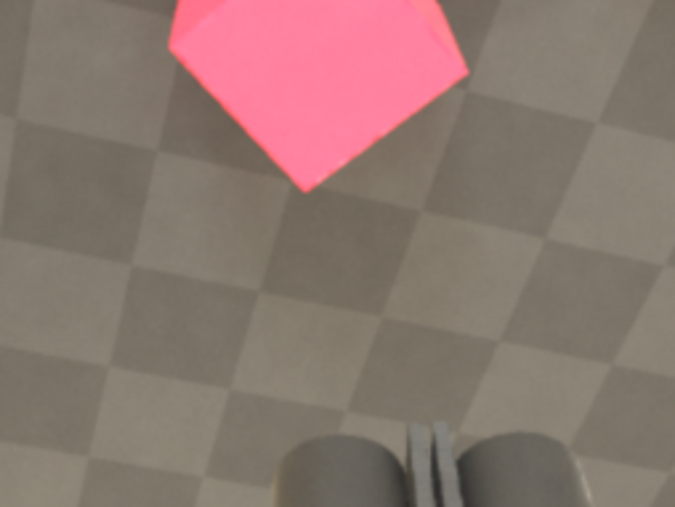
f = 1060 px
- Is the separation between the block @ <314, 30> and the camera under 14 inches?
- yes
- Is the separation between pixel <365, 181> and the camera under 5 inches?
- no
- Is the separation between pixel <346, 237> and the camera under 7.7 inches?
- no
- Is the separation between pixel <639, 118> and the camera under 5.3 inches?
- no
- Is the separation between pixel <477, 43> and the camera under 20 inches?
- yes
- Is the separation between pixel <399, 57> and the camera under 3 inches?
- no
